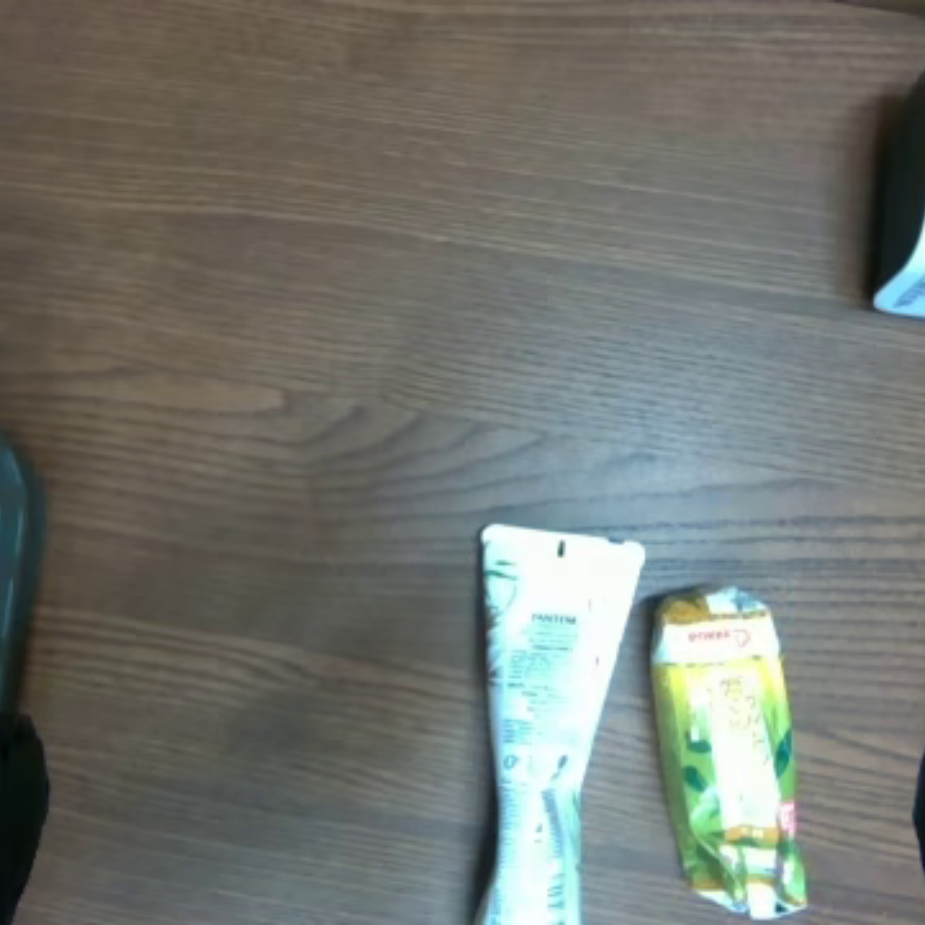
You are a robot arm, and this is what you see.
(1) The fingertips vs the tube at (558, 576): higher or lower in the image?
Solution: In the image, the fingertips appear lower than the tube at (558, 576).
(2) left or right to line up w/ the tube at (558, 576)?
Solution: Looks like right.
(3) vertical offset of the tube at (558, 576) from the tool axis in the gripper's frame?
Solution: Go 14.4 cm down.
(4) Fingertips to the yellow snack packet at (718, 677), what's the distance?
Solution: Around 29.7 cm, I'd say.
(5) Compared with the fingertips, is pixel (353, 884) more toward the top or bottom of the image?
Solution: Pixel (353, 884) is closer to the bottom edge than the fingertips.
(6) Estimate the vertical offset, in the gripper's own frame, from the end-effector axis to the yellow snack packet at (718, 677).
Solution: You'd move 17.1 cm down.
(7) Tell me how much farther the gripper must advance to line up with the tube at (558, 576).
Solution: Approximately 25.5 cm.
